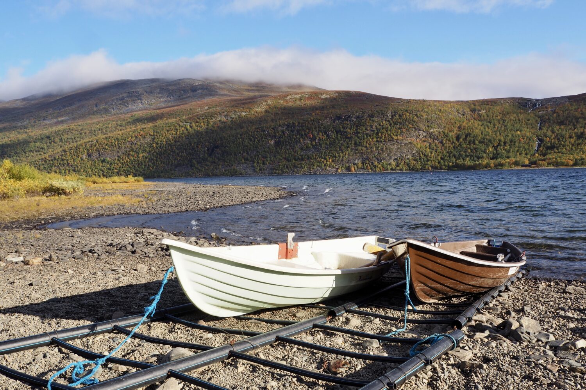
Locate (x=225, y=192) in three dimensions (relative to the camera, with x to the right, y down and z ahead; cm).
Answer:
(-665, -21, 3616)

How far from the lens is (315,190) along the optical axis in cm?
4175

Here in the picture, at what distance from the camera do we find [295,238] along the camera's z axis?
47.6ft

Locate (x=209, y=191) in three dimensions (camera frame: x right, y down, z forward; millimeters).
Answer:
(-8579, -384, 37844)

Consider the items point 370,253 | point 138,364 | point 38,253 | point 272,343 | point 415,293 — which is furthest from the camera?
point 38,253

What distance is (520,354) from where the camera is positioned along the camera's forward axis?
4.61m

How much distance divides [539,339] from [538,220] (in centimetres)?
1486

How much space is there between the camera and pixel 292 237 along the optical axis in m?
7.49

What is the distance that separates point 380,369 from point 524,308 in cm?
382

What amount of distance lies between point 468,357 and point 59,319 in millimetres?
6015

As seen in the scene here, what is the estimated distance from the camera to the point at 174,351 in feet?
15.0

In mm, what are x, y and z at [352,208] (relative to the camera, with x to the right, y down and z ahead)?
(3929, 921, 24312)

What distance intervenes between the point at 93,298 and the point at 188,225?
34.6 feet

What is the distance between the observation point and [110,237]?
13.5m

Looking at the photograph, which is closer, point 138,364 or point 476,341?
point 138,364

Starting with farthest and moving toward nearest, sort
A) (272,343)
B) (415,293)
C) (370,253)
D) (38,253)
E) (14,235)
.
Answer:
(14,235), (38,253), (370,253), (415,293), (272,343)

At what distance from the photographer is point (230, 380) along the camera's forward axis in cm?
407

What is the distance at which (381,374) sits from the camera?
13.6 feet

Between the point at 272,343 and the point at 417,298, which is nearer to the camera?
the point at 272,343

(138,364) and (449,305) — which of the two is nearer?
(138,364)

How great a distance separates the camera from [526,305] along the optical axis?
677cm

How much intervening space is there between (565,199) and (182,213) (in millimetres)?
26473

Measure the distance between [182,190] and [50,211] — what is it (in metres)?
18.5
